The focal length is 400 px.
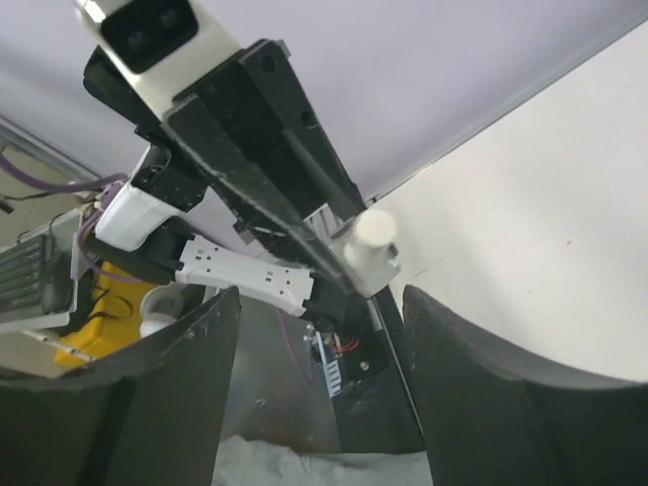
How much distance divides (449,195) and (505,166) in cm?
10.7

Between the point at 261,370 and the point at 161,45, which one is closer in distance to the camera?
the point at 161,45

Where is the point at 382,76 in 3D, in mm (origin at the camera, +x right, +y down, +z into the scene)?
(104, -314, 719)

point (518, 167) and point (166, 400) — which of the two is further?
point (518, 167)

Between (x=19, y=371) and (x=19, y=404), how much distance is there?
9.230 ft

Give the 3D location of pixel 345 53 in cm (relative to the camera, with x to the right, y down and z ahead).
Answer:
(3.5, -33.6, 67.7)

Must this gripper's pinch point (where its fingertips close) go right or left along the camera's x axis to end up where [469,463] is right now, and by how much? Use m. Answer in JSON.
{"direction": "right", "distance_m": 0.032}

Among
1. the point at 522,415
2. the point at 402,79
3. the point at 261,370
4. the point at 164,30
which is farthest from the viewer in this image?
the point at 261,370

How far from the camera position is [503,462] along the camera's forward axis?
0.070 metres

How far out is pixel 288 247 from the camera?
0.216 metres

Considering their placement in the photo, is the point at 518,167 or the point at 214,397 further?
the point at 518,167

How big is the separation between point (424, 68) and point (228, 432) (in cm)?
78.0

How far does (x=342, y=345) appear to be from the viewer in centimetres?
68.4

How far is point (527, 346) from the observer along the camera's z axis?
525 millimetres

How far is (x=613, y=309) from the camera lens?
48.7 centimetres

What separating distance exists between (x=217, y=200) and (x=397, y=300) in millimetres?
425

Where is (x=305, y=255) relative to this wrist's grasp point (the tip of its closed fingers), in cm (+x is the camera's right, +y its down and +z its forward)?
(-0.9, -1.4, 5.2)

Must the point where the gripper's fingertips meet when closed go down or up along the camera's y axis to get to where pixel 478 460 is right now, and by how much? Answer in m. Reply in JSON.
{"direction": "down", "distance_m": 0.025}

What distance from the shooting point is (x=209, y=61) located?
0.201 meters

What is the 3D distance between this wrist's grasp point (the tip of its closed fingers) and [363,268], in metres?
0.031

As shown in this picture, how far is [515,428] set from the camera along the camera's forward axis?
6.3 centimetres

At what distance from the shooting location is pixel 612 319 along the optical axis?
482 mm

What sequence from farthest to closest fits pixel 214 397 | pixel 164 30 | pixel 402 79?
pixel 402 79
pixel 164 30
pixel 214 397

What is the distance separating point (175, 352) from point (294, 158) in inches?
6.52

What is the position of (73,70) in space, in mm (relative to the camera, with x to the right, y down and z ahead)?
(-384, -271, 595)

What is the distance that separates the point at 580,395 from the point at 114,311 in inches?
103.60

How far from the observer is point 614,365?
460 mm
